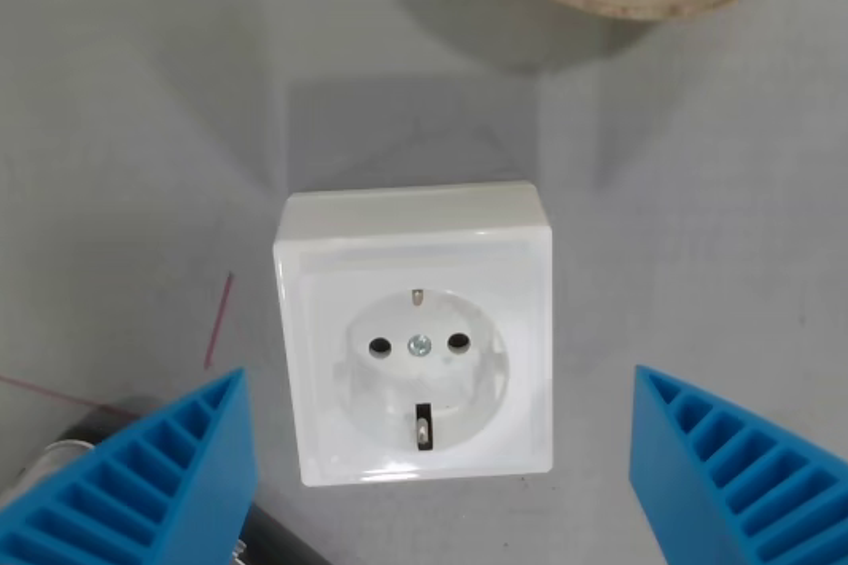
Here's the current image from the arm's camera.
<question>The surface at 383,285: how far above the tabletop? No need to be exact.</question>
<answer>2 inches.</answer>
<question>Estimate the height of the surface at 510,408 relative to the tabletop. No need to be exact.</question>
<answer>2 inches.</answer>
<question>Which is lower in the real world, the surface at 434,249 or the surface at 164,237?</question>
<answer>The surface at 164,237.</answer>
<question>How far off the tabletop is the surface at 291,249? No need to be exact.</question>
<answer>2 inches.</answer>
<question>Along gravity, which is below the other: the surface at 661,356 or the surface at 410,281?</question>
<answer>The surface at 661,356.</answer>
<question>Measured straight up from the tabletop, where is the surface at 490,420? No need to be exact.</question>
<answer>2 inches.</answer>
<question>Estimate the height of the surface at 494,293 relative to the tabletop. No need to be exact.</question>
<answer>2 inches.</answer>
